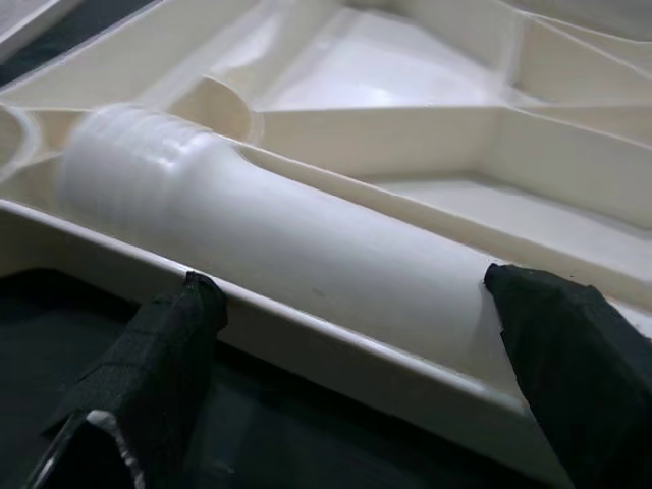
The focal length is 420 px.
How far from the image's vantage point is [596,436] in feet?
0.216

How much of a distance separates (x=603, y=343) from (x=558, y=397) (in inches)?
0.59

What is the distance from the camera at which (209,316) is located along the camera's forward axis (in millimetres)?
90

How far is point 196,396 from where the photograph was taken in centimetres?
8.1

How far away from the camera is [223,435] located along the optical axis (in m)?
0.113

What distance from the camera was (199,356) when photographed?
84mm

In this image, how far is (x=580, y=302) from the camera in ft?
0.244

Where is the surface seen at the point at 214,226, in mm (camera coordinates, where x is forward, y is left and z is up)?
(108, 31, 4)

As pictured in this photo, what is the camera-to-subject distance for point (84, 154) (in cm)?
11.1

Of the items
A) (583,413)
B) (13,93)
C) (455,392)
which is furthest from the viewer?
(13,93)

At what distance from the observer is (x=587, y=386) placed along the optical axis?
0.221ft

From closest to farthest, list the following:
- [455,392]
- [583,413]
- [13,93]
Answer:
[583,413]
[455,392]
[13,93]

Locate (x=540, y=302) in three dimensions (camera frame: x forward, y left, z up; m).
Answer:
(0.082, -0.041, -0.012)

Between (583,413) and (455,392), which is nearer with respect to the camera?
(583,413)

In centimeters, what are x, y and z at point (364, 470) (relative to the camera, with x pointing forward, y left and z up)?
(11.2, -0.8, -6.1)

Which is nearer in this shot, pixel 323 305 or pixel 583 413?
pixel 583 413

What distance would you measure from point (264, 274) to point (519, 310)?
59mm

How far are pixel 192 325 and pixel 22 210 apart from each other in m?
0.059

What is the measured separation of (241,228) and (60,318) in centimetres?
6.4

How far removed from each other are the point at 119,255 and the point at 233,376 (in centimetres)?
4.7

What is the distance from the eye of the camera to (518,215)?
0.172 metres

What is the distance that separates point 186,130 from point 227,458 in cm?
9.0
